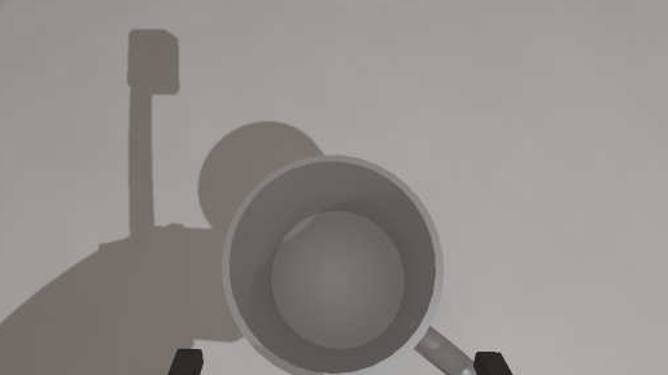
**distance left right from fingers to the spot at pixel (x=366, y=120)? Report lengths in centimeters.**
3.0 centimeters right.

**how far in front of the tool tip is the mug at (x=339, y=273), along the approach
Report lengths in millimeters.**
90 millimeters.

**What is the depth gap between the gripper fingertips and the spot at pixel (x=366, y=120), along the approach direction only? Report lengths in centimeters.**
16.3 centimeters.

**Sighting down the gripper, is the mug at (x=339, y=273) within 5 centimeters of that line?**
Yep.

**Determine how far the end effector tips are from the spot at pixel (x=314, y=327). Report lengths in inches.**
3.6 inches.

